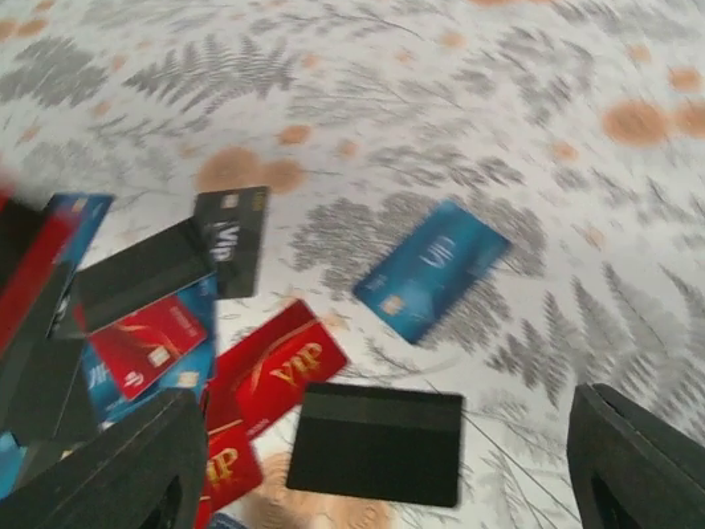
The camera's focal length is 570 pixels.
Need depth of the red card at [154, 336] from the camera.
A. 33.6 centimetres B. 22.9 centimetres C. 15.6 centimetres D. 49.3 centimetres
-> A
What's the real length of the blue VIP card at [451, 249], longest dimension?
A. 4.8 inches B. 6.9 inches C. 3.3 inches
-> C
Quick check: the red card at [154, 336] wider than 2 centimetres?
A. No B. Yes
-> B
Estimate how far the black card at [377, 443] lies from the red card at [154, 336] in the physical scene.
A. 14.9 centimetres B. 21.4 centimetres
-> A
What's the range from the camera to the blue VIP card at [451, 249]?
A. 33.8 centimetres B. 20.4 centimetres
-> A
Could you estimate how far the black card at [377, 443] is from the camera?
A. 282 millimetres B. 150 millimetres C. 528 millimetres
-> A
